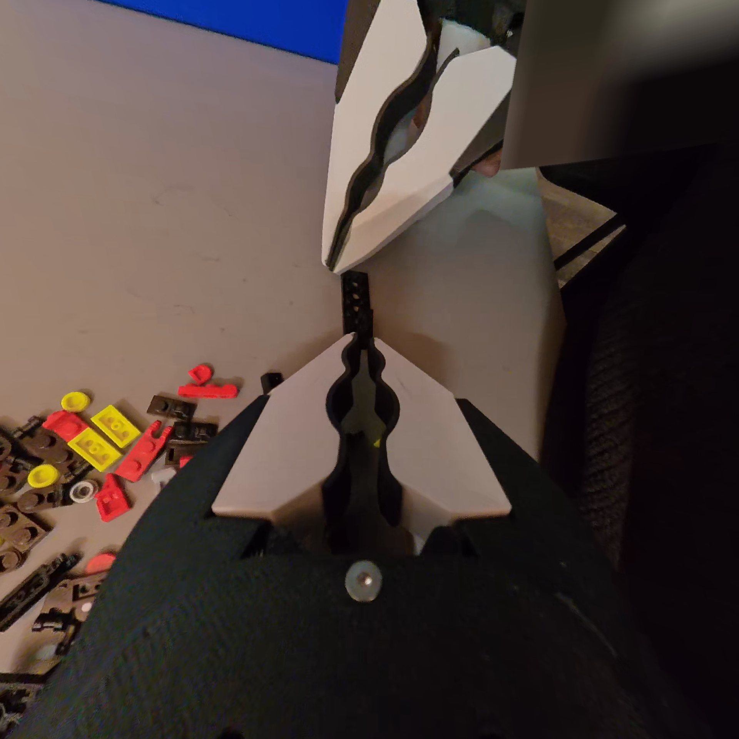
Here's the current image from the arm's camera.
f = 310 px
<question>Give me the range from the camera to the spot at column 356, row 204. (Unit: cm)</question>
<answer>Around 14.3 centimetres.</answer>
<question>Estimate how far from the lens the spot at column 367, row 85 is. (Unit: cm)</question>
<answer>The depth is 12.5 centimetres.</answer>
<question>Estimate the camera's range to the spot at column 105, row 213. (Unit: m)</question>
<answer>I'd estimate 0.149 metres.</answer>
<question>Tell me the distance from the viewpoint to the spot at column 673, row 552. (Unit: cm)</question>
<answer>12.6 centimetres or so.</answer>
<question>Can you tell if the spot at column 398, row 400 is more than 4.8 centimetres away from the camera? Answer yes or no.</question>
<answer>yes</answer>
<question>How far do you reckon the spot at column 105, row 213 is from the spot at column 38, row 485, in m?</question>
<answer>I get 0.123 metres.</answer>
